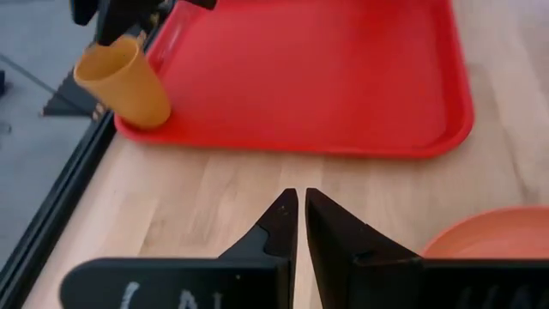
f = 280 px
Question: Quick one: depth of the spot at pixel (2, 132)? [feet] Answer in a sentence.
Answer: The camera is 6 ft from the spot at pixel (2, 132).

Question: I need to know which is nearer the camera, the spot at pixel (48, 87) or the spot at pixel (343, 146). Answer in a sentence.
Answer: The spot at pixel (343, 146) is closer.

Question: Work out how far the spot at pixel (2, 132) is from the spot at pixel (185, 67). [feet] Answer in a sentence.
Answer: I'd say 8 ft.

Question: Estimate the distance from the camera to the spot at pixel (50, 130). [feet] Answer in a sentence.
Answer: The spot at pixel (50, 130) sits about 6 ft away.

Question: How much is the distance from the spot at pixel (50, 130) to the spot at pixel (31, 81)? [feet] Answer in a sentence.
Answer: It's about 2 ft.

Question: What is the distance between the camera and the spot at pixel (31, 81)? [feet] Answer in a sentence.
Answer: I'd estimate 7 ft.

